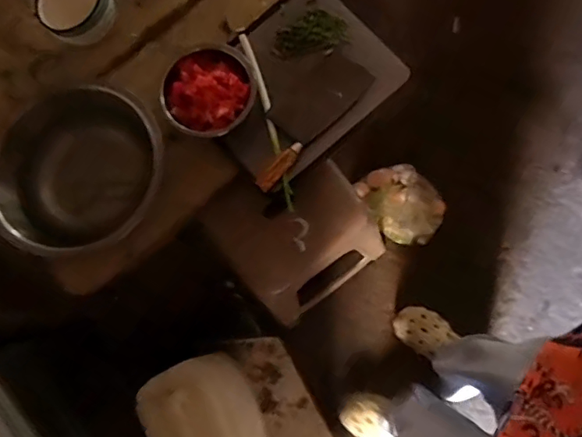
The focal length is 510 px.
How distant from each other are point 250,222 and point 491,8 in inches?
39.41

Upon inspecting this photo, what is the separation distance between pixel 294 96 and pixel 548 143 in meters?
0.85

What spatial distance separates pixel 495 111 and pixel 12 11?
1217mm

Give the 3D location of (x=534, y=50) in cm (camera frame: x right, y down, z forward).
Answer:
(67.7, -46.8, 143.3)

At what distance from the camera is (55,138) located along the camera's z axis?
0.89 metres

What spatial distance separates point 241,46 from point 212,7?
10.9 centimetres

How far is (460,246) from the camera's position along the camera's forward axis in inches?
56.87

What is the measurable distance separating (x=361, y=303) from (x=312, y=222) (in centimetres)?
46.0

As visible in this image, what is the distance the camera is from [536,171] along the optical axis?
4.652 feet

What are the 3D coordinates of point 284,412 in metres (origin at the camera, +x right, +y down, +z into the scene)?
(-0.017, 0.494, 1.311)

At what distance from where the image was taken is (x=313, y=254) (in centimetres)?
102.3

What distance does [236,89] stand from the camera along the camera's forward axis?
894 mm

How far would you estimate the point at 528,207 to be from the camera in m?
1.36

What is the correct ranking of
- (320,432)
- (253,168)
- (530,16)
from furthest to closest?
1. (530,16)
2. (320,432)
3. (253,168)

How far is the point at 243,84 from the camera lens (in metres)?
0.90

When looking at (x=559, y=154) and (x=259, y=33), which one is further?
(x=559, y=154)

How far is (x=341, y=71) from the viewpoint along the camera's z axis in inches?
37.20

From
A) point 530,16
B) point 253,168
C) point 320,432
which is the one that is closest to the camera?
point 253,168

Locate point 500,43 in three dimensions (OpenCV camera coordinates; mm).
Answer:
(592, -495, 1454)

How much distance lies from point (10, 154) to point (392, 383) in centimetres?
106.6

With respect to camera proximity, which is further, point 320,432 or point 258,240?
point 320,432

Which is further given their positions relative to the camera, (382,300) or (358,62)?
(382,300)

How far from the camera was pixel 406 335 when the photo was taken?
1.31 m
